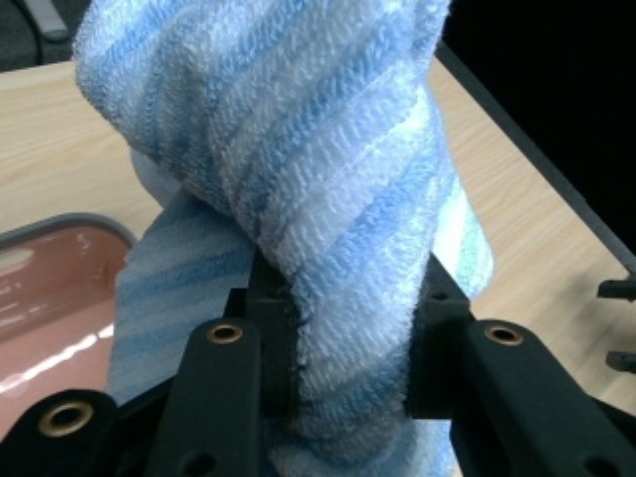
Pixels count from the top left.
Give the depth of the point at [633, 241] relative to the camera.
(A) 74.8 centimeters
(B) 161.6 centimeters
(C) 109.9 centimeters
A
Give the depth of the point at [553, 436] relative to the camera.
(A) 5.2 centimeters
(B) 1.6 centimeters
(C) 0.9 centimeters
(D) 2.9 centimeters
A
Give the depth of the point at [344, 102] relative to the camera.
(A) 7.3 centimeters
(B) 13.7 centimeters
A
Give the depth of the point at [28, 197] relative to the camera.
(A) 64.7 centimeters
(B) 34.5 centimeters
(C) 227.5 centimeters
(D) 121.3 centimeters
B
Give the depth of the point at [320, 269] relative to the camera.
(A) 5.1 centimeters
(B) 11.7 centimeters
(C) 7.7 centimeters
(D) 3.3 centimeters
C
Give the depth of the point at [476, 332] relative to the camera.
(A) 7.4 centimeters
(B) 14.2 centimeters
A
